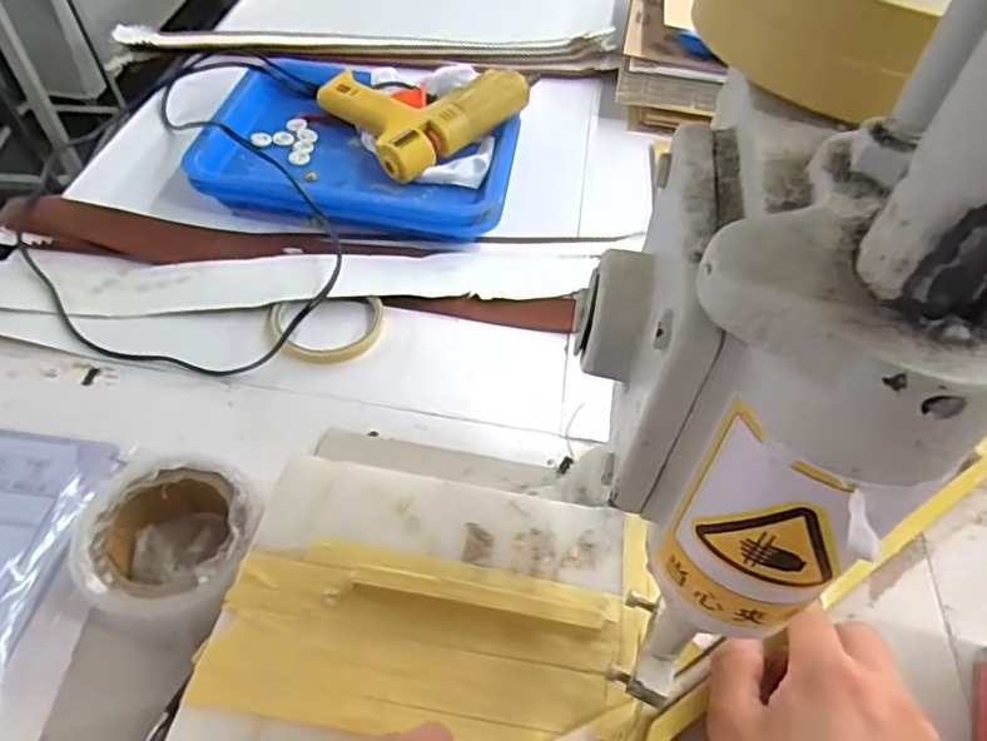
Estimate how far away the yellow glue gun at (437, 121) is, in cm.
71.8
